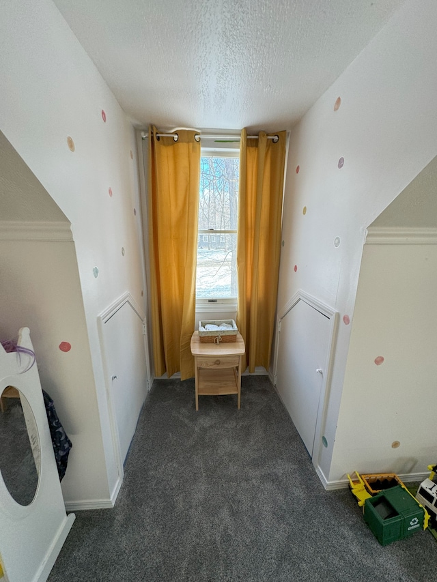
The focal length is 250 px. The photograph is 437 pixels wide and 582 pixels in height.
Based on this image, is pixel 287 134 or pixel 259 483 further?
pixel 287 134

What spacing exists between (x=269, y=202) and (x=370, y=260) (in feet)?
4.06

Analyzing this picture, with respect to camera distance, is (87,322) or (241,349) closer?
(87,322)

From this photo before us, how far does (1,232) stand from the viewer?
1.02 metres

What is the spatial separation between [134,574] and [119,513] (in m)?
0.31

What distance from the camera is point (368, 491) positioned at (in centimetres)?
144

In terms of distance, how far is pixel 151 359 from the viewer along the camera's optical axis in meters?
2.46

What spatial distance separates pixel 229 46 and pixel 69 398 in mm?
1811

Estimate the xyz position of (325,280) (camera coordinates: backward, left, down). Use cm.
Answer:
(-149, -64, -7)

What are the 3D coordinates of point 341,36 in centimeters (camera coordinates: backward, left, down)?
(-104, -51, -106)

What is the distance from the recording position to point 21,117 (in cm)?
78

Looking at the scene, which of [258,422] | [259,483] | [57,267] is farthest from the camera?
[258,422]

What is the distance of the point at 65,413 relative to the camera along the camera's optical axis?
1.27 meters

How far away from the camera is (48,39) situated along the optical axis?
0.89m

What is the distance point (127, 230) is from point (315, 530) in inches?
83.7

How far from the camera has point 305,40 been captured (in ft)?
3.48

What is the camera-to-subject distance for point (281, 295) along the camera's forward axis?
2.23 meters

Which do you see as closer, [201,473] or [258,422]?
[201,473]

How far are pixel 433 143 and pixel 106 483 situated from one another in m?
2.14

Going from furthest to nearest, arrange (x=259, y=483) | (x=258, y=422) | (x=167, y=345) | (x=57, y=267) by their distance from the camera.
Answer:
(x=167, y=345) > (x=258, y=422) > (x=259, y=483) > (x=57, y=267)

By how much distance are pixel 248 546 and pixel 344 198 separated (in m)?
1.83

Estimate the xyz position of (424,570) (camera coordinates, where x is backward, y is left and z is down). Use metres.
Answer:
(-1.15, -0.95, 1.29)

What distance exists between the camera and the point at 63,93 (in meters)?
1.00
